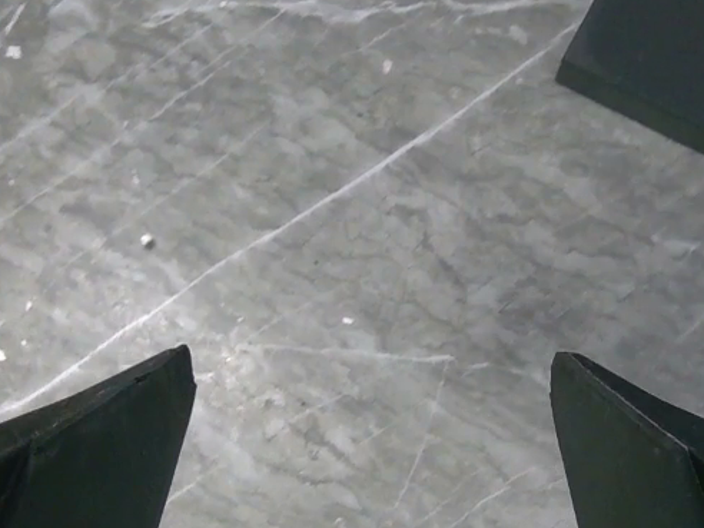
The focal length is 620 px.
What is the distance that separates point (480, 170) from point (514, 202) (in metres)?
0.019

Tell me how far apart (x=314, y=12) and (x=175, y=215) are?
0.352 feet

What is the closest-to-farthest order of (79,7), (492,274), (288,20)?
(492,274)
(288,20)
(79,7)

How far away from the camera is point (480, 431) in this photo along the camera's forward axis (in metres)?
0.252

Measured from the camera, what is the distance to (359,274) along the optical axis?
26.4 cm

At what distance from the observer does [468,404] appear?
0.253 m

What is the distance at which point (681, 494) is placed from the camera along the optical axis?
78 millimetres

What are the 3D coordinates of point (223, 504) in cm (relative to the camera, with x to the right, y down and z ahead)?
(-5.7, 10.8, 27.8)

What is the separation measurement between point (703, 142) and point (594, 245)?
0.054 m

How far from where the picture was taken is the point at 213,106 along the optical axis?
280 millimetres

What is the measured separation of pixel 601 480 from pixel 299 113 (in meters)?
0.204

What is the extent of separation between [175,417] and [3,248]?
0.210 meters

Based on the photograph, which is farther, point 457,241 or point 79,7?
point 79,7

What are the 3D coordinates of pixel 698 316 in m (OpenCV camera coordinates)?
(0.136, 0.021, 0.233)

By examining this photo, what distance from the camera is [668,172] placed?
0.774 ft

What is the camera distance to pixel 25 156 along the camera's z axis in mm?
302

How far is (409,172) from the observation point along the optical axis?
260mm

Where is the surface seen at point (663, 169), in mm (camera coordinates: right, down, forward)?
(122, -37, 237)

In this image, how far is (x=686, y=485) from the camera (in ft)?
0.250

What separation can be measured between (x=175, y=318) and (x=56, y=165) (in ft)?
0.301

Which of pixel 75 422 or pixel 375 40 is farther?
pixel 375 40

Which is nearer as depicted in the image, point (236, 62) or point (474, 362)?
point (474, 362)

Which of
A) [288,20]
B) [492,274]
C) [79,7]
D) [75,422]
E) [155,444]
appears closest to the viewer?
[75,422]
